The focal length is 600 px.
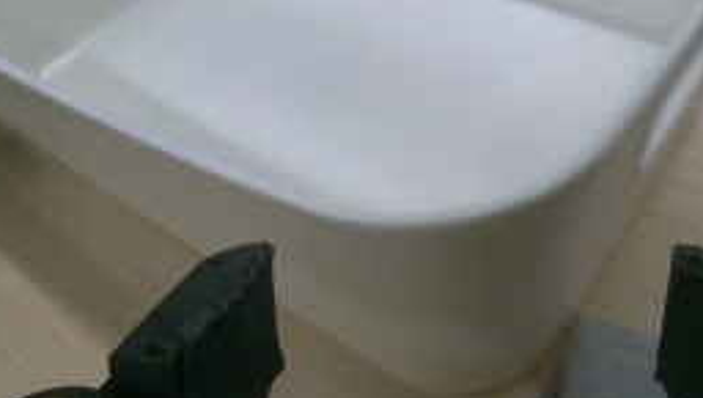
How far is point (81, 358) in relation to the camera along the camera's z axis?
198mm

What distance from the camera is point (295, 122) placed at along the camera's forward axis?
24.0cm

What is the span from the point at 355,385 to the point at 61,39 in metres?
0.221

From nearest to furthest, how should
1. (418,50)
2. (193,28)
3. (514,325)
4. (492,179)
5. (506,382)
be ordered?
1. (514,325)
2. (506,382)
3. (492,179)
4. (418,50)
5. (193,28)

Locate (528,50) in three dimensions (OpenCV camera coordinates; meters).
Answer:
(0.071, -0.059, 0.236)

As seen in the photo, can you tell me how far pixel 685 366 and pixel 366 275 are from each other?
55 millimetres

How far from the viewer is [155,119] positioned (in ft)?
0.852

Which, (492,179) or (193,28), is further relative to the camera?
(193,28)

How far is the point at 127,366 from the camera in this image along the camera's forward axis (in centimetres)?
6.5

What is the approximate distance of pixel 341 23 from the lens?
271 mm

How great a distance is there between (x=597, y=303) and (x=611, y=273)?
11mm

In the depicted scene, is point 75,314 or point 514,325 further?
point 75,314

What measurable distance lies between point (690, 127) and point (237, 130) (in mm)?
170

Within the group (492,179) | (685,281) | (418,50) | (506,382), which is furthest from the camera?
(418,50)

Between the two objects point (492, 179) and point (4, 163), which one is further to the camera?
point (4, 163)

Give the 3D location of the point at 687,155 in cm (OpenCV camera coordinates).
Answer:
(11.6, -1.5, 19.6)

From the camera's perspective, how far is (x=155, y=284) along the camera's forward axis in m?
0.209

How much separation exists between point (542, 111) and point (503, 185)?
36mm

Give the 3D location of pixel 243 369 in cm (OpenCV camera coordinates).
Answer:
(-1.4, 2.3, 8.1)

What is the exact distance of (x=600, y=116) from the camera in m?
0.212

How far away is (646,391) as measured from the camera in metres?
0.153

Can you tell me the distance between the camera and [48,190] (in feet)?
0.810

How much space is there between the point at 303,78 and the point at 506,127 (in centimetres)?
8.8
